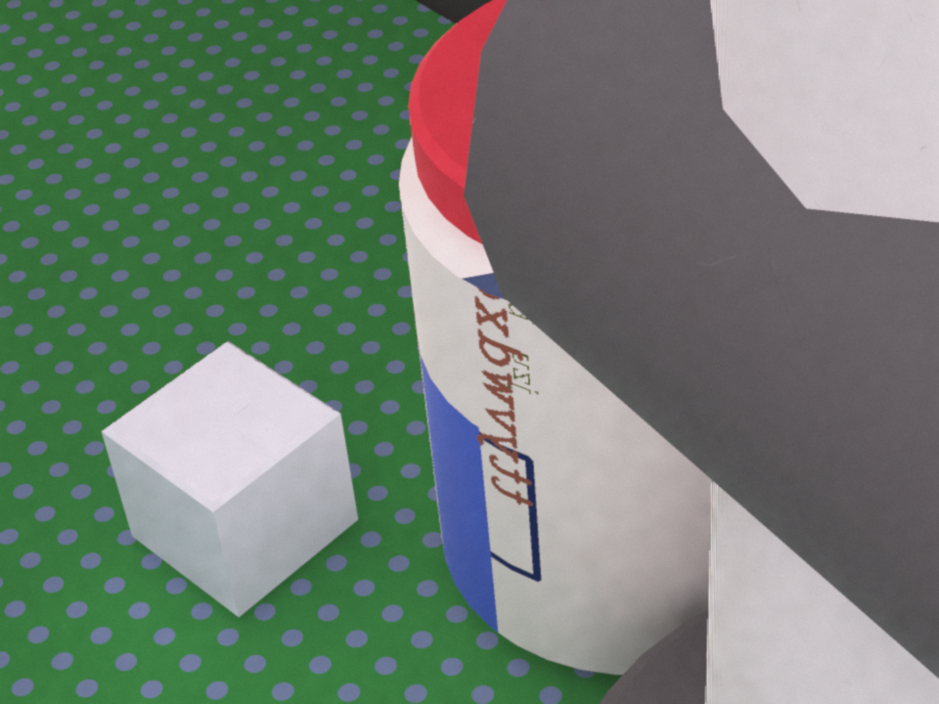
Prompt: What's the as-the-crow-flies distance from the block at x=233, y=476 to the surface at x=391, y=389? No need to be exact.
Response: Around 8 cm

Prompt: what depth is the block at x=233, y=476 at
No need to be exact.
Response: Around 40 cm

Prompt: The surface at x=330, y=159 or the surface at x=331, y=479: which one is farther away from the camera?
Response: The surface at x=330, y=159

